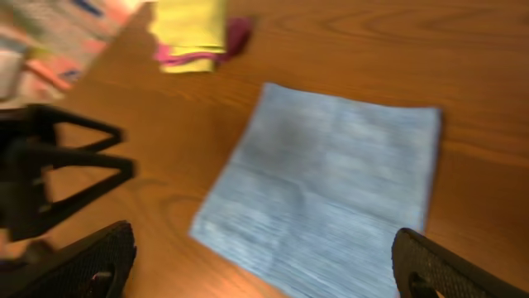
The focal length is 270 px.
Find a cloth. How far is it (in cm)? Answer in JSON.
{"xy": [320, 189], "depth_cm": 38.3}
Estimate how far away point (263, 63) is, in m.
0.56
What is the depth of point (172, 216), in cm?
45.2
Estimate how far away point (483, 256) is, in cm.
28.8
